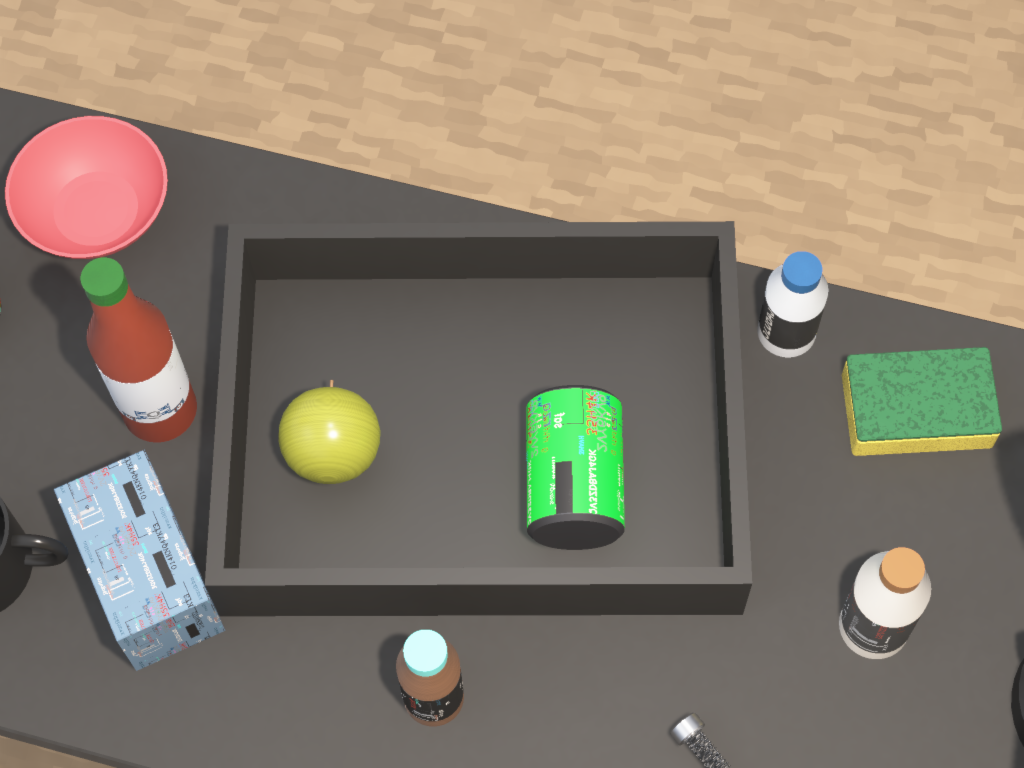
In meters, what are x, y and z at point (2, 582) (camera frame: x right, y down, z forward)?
(-0.382, 0.149, 1.516)

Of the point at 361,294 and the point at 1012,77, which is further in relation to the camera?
the point at 1012,77

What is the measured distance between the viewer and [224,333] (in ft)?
5.121

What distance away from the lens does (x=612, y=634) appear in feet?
5.041

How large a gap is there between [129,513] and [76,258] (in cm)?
24.9

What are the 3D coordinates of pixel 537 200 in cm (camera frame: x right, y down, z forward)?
(3.0, -21.8, 239.8)

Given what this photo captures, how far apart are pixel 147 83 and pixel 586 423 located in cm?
114.3

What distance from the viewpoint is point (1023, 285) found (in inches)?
92.27

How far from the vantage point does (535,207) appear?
2.394 m

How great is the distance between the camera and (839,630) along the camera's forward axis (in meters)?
1.535

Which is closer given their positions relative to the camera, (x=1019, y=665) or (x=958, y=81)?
(x=1019, y=665)

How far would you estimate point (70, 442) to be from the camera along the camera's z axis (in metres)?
1.607

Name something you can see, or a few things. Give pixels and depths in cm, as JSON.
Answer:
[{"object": "bottle", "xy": [136, 356], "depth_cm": 147.2}, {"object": "bowl", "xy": [86, 187], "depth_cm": 169.7}]

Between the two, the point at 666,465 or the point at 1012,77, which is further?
the point at 1012,77

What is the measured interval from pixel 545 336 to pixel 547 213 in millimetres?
773

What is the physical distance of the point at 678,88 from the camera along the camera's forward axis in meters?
2.459

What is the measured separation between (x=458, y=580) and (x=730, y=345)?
28.0cm

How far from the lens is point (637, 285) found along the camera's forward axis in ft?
5.425
